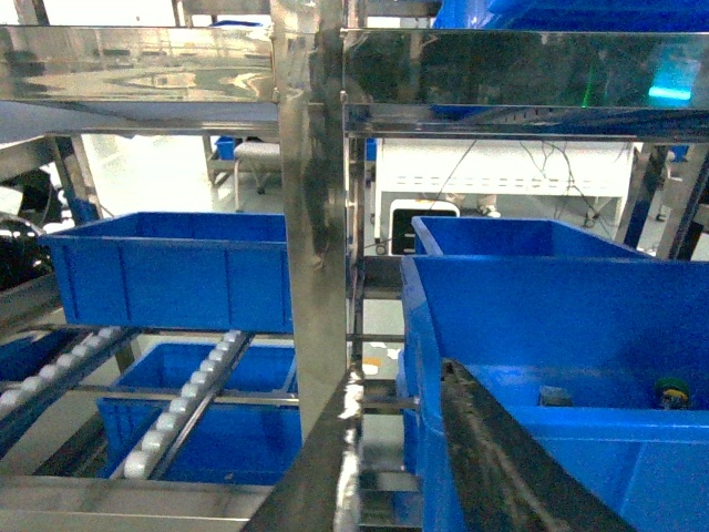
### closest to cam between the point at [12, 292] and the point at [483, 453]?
the point at [483, 453]

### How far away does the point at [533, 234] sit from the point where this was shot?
approx. 109 cm

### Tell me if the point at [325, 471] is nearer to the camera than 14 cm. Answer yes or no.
yes

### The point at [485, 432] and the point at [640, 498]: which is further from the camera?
the point at [640, 498]

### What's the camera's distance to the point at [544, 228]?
approx. 108 cm

